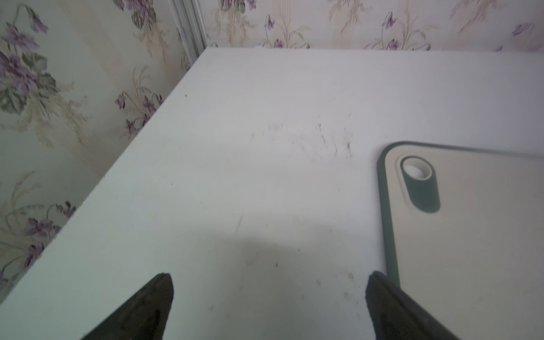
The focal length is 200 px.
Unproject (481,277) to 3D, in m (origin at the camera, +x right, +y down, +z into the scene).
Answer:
(0.163, 0.078, 0.158)

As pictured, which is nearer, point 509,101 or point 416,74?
point 509,101

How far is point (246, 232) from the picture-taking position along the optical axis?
195 mm

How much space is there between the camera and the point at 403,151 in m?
0.237

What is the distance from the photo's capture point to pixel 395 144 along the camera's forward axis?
243 millimetres

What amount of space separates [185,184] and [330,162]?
0.563 feet

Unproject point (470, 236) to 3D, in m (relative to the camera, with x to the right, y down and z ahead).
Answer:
(0.172, 0.054, 0.176)

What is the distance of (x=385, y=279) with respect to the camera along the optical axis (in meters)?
0.086

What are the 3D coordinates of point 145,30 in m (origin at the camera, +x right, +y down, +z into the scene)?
(-0.223, -0.232, 0.353)

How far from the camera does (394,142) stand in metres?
0.248

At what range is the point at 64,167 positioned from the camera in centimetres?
25.7

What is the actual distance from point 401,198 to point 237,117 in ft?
0.749

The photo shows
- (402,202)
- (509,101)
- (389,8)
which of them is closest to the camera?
(402,202)

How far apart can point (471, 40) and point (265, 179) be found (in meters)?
0.472

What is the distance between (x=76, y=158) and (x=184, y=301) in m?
0.245

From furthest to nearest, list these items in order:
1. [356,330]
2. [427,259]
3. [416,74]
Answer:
[416,74]
[427,259]
[356,330]

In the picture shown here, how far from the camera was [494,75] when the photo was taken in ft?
1.046

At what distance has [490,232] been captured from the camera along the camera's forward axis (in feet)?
0.580

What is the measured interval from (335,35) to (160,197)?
1.420ft

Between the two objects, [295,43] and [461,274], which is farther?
[295,43]

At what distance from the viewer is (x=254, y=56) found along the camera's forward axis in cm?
41.9

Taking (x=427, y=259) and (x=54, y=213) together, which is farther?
(x=54, y=213)

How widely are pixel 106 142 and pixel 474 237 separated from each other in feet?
1.499
